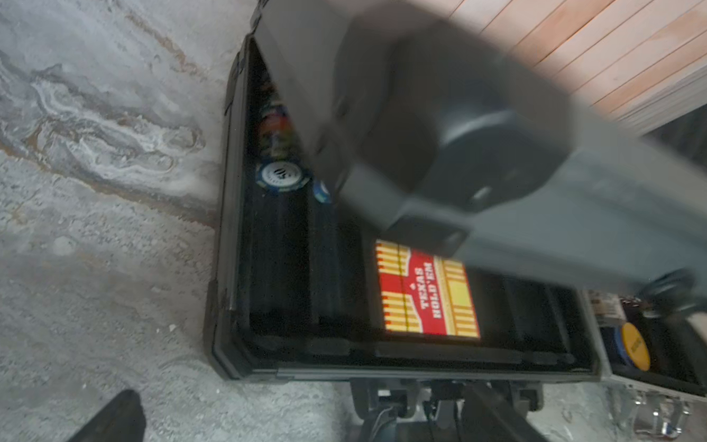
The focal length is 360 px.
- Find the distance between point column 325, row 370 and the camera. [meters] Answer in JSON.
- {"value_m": 0.180}
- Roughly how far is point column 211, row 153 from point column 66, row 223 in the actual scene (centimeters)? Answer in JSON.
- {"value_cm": 9.8}
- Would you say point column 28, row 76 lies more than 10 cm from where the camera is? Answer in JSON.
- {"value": true}
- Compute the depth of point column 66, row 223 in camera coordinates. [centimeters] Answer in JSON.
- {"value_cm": 17.5}
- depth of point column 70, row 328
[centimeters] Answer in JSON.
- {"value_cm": 16.1}
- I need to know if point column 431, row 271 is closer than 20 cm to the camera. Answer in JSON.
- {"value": false}
